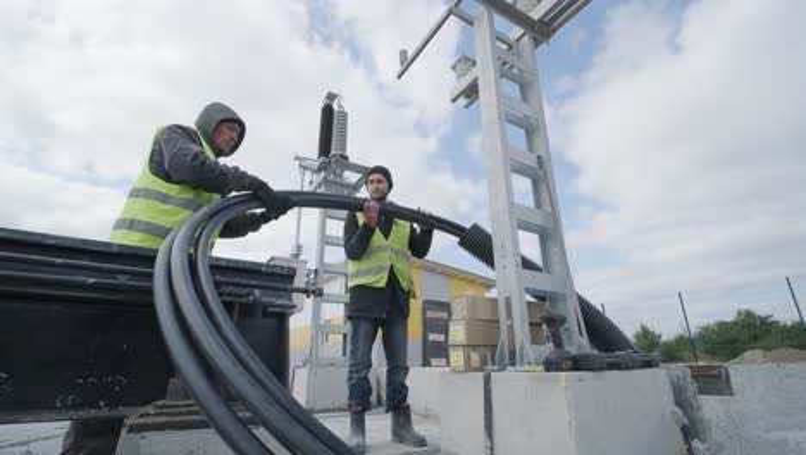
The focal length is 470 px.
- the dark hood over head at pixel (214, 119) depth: 2.37 m.
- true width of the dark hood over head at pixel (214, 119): 0.26 m.
